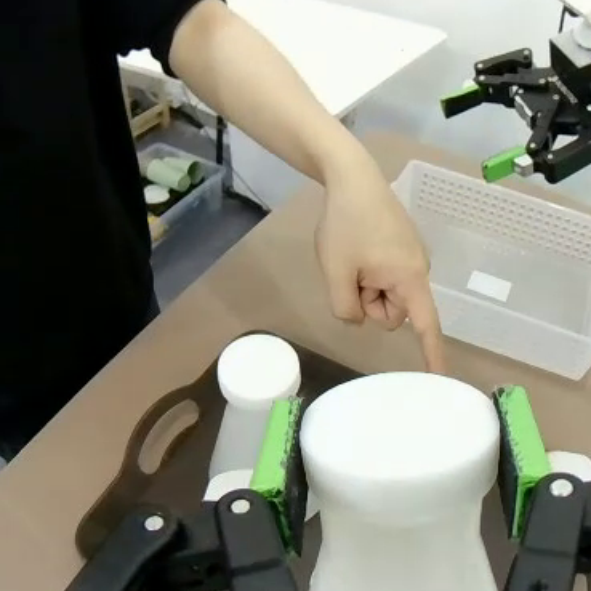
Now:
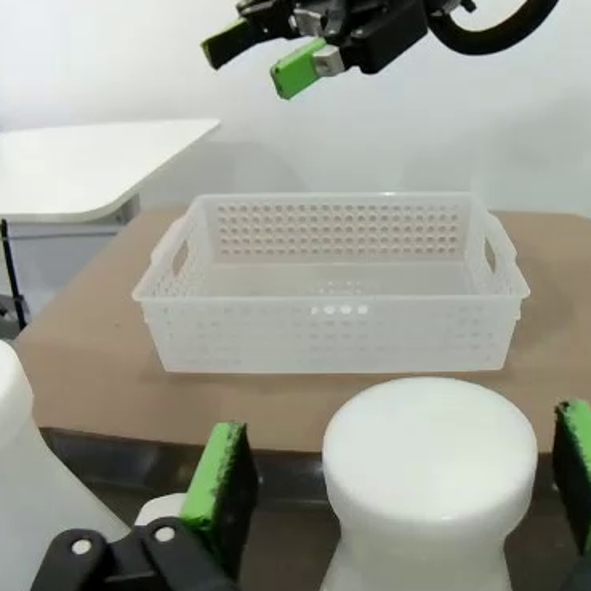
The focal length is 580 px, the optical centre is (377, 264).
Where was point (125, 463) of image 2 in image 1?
hidden
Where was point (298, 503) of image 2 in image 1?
hidden
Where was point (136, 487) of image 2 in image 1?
hidden
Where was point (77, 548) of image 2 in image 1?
on the gripper
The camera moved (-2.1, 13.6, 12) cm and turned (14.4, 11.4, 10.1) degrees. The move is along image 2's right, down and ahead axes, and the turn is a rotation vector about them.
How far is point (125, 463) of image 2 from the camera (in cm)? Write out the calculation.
Match in image 1: hidden, so can't triangulate
Depth by eye ≈ 31.7 cm
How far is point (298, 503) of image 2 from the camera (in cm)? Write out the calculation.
Match in image 1: hidden, so can't triangulate
Depth by eye ≈ 31.8 cm
